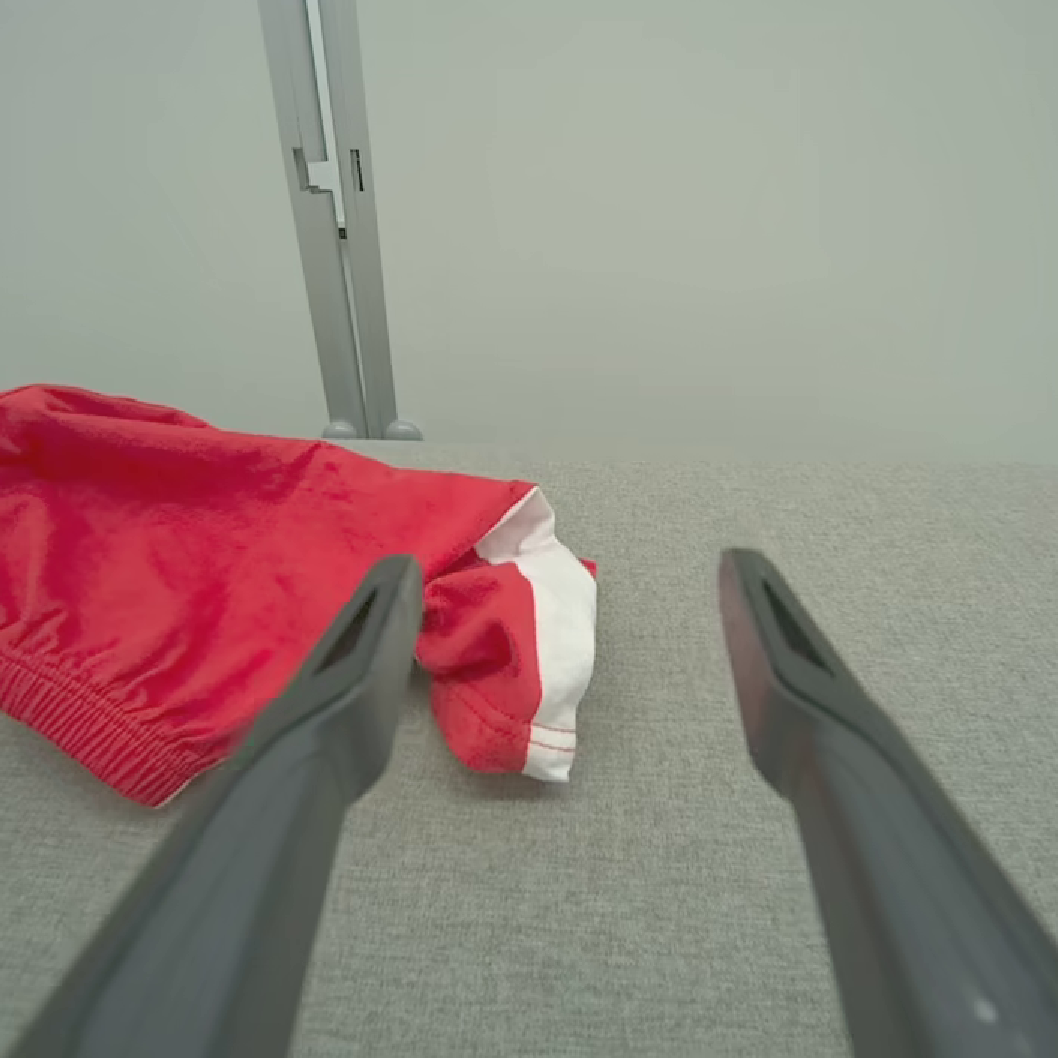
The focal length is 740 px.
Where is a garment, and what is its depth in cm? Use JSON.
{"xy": [144, 545], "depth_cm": 25.0}
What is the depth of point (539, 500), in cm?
28.8
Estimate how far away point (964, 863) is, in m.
0.061
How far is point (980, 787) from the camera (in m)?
0.233
